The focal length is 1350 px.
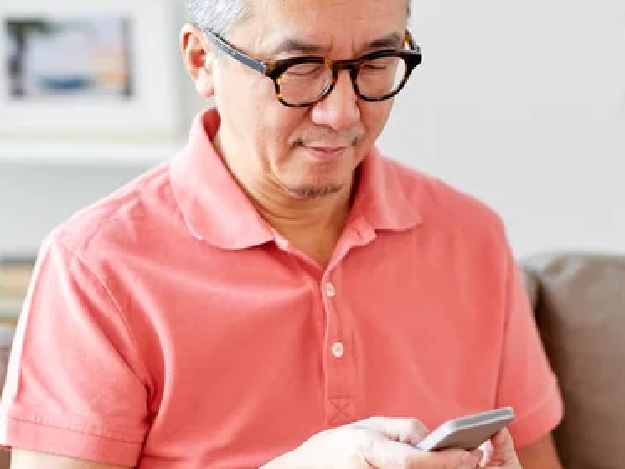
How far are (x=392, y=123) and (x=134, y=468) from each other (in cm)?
150

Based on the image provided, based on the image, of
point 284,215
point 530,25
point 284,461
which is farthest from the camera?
point 530,25

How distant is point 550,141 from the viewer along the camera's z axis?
286cm

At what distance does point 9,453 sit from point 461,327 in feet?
1.85

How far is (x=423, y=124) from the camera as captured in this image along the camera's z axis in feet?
9.37

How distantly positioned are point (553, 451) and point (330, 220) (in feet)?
1.34

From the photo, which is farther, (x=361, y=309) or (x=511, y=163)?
(x=511, y=163)

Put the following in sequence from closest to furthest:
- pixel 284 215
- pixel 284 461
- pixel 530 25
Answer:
pixel 284 461
pixel 284 215
pixel 530 25

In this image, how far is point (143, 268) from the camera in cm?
148

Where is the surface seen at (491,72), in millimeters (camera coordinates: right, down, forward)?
(375, -339, 2842)

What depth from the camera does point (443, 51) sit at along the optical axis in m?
2.83

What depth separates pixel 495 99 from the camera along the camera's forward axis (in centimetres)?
285

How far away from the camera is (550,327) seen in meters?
1.87

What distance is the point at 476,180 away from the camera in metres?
2.88

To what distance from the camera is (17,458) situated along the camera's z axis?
4.63 ft

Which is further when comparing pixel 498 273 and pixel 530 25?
pixel 530 25

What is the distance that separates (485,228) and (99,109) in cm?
122

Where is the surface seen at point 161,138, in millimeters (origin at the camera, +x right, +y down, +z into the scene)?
(-300, -192, 2673)

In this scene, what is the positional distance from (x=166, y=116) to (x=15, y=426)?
1.37m

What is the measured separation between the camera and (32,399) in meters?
1.41

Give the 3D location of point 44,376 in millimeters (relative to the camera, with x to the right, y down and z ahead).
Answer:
(-286, 151, 1431)

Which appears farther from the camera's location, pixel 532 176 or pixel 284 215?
pixel 532 176

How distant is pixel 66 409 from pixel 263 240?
296 millimetres
